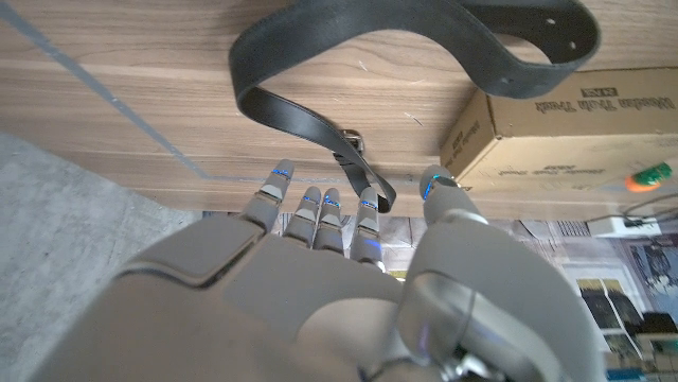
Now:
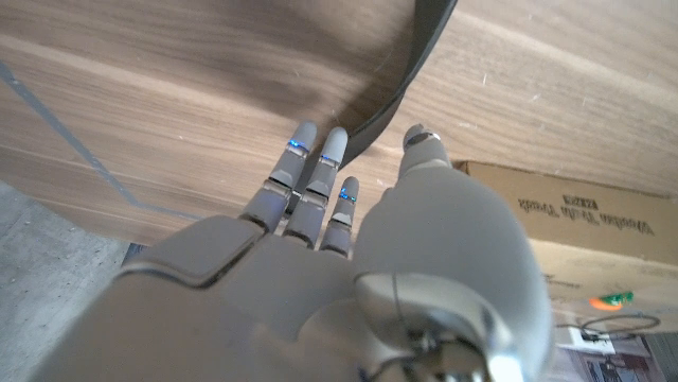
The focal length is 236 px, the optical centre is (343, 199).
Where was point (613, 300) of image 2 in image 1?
[650, 181]
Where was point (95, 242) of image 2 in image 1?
[177, 215]
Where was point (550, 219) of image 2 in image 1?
[567, 114]
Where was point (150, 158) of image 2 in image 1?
[215, 136]
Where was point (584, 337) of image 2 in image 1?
[627, 224]
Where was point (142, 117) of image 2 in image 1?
[207, 104]
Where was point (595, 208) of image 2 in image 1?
[615, 94]
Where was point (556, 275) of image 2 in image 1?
[576, 165]
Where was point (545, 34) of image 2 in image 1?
out of view
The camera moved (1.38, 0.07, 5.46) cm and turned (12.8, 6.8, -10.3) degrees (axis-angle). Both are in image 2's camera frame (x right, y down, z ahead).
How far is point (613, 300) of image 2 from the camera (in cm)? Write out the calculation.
Same point in image 1: (650, 181)
Lens distortion: small, but non-square pixels can throw off triangulation
Depth by eye ≈ 37.7 cm
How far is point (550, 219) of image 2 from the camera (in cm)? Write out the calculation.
Same point in image 1: (567, 114)
Lens distortion: small, but non-square pixels can throw off triangulation
Depth by eye ≈ 19.7 cm
